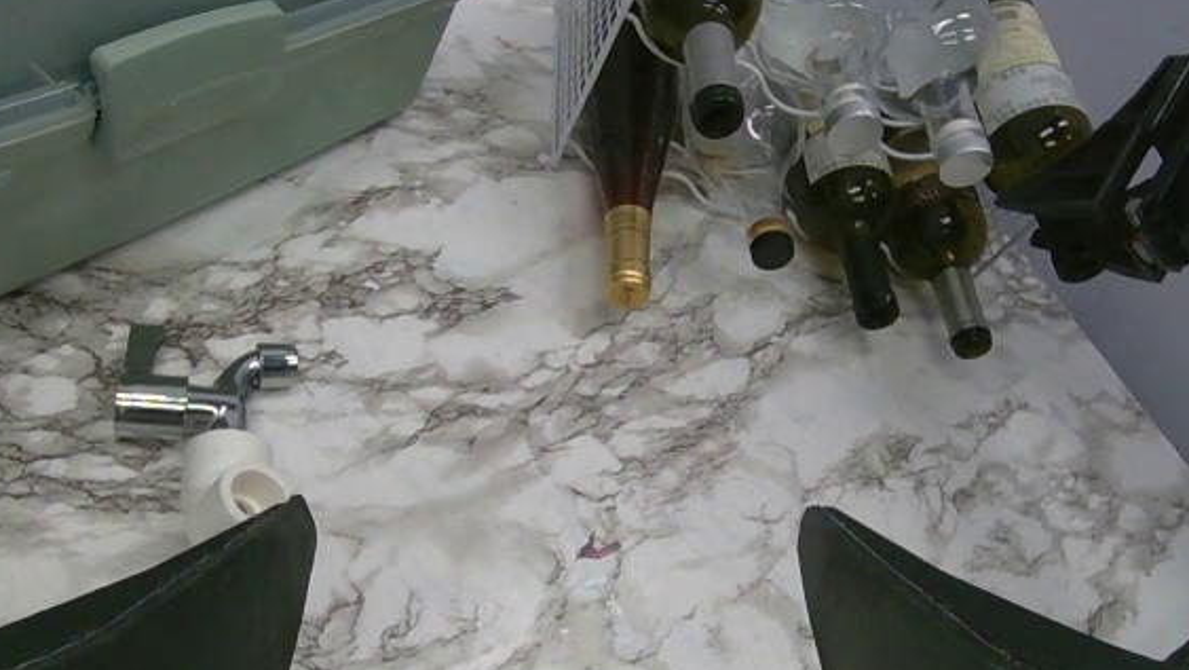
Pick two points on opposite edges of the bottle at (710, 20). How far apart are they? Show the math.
Real size ≈ 6.6 cm
Opposite edges: (645, 22), (757, 19)
Size in the image = √((757 - 645)² + (22 - 19)²) = 112 px
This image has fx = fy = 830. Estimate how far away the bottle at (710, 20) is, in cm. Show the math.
Depth = focal length × real size / size in the image = 830 × 6.6 / 112 = 48.9 cm
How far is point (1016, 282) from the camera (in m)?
0.774
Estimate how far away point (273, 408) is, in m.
0.415
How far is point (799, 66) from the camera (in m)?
0.573
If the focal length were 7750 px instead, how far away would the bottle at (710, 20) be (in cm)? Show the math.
Depth = focal length × real size / size in the image = 7750 × 6.6 / 112 = 456.7 cm
